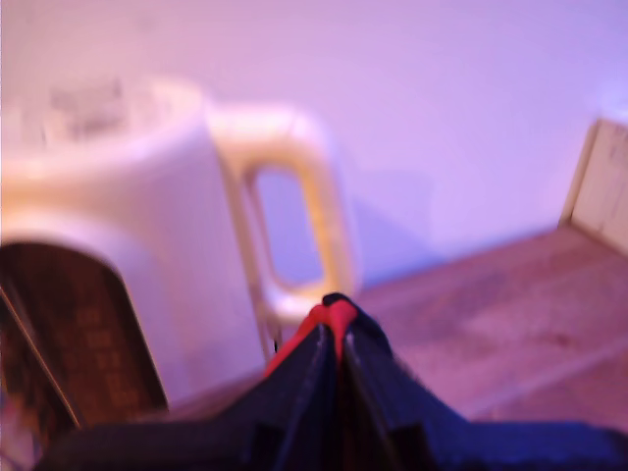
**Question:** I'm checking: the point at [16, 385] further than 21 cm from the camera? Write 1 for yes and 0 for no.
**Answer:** 1

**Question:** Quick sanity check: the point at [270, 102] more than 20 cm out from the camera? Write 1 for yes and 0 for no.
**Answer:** 1

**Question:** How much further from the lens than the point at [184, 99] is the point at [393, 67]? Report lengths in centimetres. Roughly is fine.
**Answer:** 14

